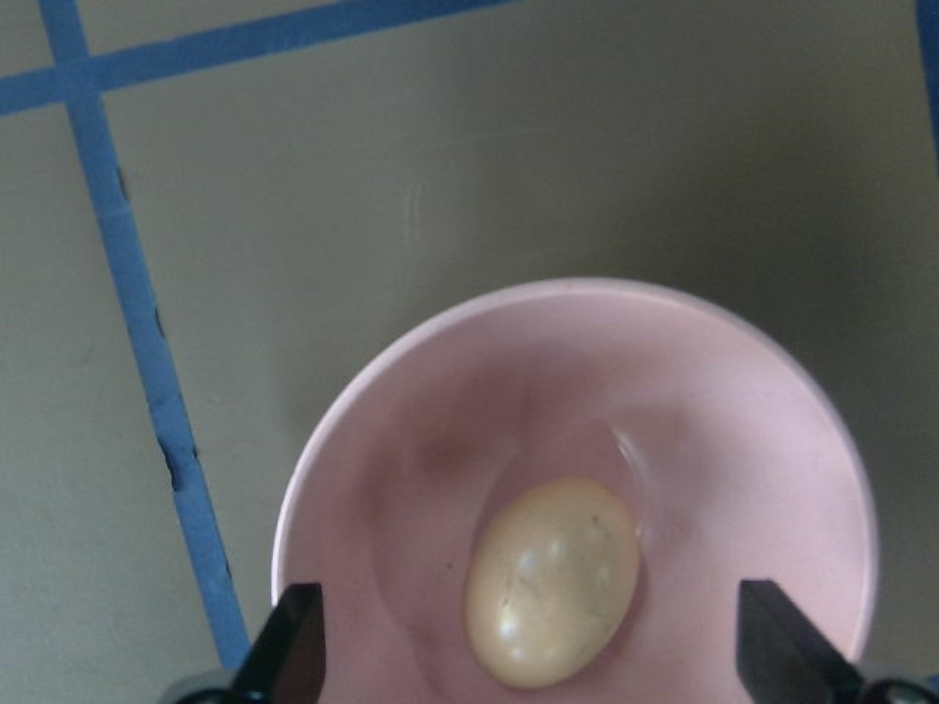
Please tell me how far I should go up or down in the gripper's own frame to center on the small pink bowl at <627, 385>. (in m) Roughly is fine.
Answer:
0.05 m up
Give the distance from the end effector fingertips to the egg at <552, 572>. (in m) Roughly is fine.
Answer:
About 0.02 m
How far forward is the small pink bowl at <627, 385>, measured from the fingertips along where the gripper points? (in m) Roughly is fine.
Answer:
About 0.03 m
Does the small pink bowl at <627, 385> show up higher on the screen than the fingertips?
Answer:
Yes
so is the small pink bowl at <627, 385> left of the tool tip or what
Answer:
No
